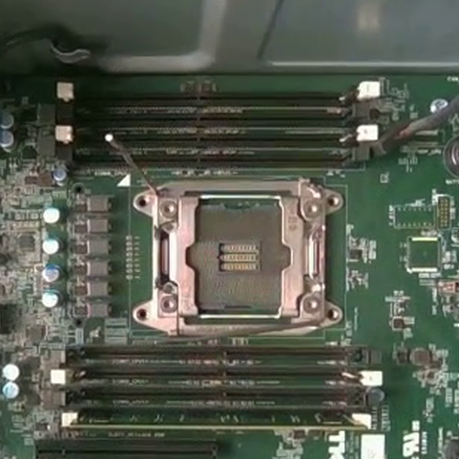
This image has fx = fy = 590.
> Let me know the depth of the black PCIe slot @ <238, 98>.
29.0 centimeters
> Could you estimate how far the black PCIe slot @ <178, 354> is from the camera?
29.4 centimeters
